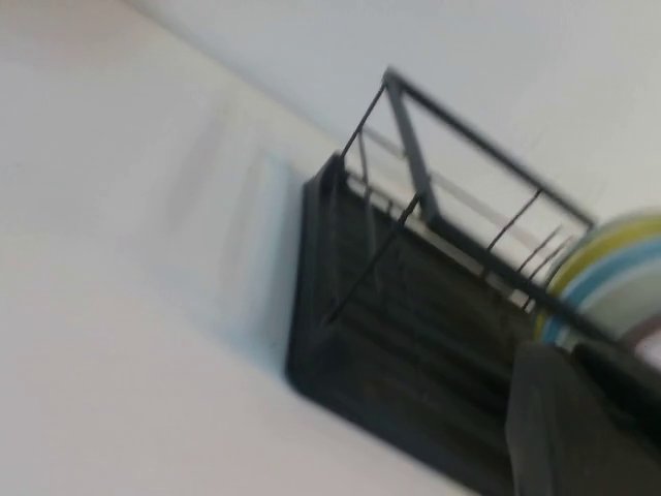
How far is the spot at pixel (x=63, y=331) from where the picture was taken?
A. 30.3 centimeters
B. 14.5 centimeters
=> A
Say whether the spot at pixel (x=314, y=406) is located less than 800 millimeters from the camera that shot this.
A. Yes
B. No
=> A
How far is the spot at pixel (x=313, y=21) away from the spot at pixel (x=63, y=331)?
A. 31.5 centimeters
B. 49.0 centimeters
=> B
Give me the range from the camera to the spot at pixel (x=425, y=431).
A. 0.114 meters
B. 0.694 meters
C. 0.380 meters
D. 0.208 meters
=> C
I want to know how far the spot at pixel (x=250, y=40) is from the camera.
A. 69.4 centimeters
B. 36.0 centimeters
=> A
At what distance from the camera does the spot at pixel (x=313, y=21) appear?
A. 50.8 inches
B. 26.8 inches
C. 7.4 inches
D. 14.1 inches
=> B
